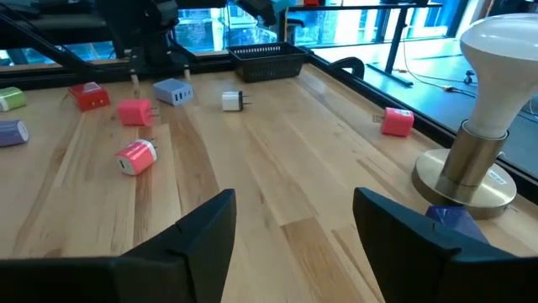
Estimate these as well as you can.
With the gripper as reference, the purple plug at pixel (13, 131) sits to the left.
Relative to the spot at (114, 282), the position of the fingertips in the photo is higher.
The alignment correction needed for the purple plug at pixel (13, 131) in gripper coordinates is 14.0in left and 1.8in down.
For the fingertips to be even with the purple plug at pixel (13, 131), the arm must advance 9.7in.
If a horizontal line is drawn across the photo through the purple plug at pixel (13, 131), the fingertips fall below it.
